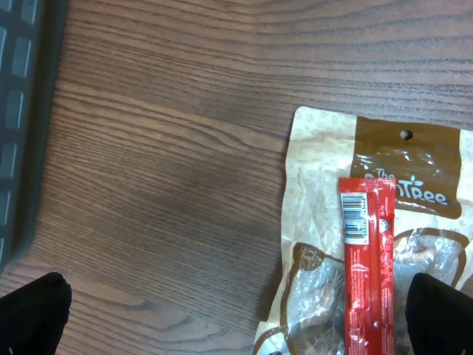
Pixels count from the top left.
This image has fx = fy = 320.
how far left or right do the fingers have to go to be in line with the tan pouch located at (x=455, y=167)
14.9 centimeters to the right.
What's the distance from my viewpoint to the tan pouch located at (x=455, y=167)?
21.1 centimeters.
